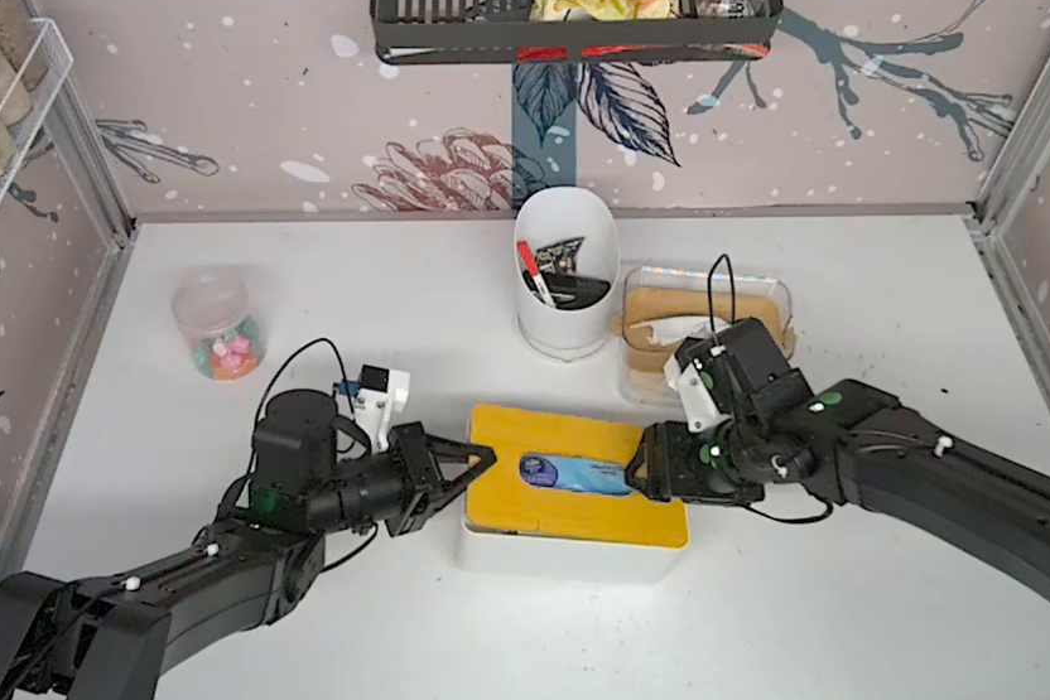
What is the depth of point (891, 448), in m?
0.59
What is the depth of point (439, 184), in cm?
125.4
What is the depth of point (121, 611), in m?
0.47
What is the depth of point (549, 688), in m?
0.86
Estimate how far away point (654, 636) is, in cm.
88.4
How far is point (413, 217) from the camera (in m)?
1.27
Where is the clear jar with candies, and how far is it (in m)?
(222, 319), 1.006 m
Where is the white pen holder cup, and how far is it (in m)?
(566, 239), 1.054 m
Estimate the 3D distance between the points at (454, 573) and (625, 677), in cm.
18.9
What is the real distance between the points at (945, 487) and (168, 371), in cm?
83.6
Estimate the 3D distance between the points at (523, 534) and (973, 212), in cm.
82.1
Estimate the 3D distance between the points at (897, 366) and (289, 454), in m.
0.74
